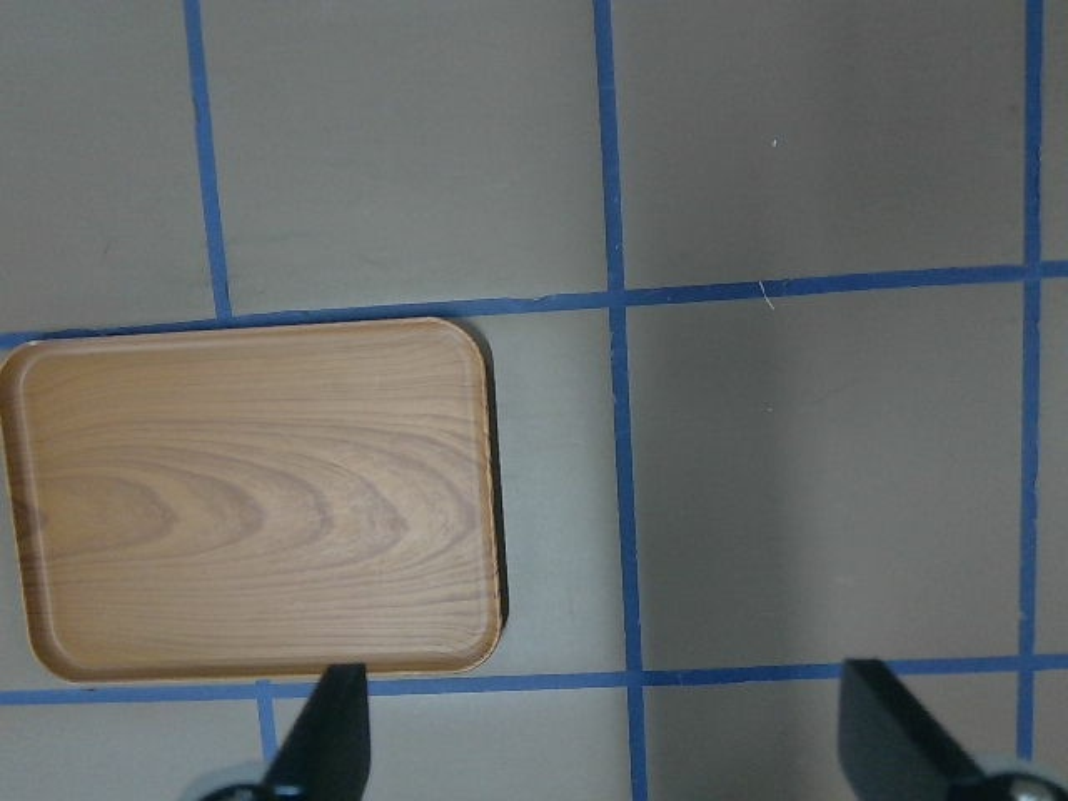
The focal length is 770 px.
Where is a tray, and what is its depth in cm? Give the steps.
Location: (254, 501)
Opposite edges: (16, 519), (492, 491)
Size in pixels = sqrt((492 - 16)^2 + (519 - 491)^2) = 477 px
True size ≈ 31.2 cm
Depth = focal length * true size / size in pixels = 770 * 31.2 / 477 = 50.4 cm
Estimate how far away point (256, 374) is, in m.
0.486
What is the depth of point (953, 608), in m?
0.480
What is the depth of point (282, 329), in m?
0.481
